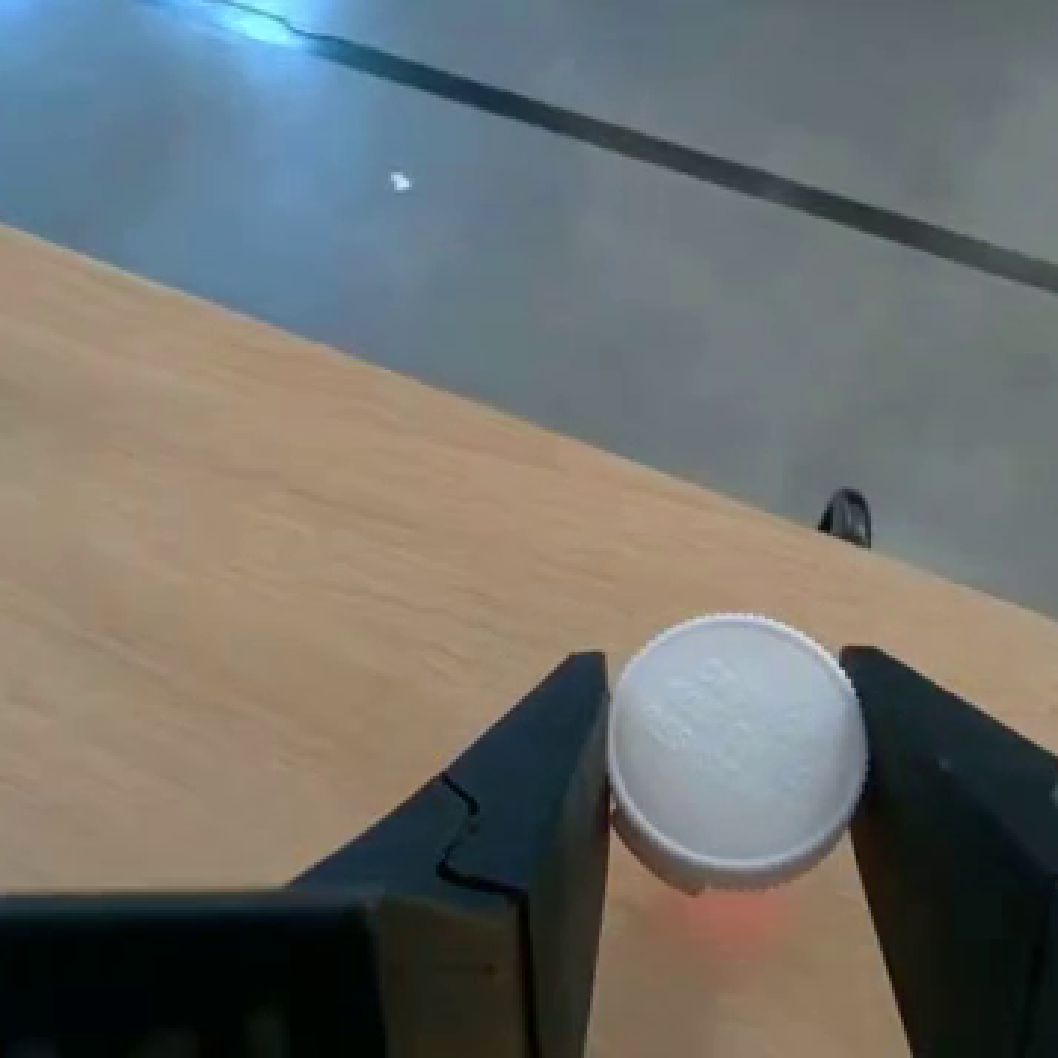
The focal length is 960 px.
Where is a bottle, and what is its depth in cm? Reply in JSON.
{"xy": [733, 754], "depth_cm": 9.0}
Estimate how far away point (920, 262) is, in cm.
161.9
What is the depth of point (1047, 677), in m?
0.177
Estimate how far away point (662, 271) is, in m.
1.548
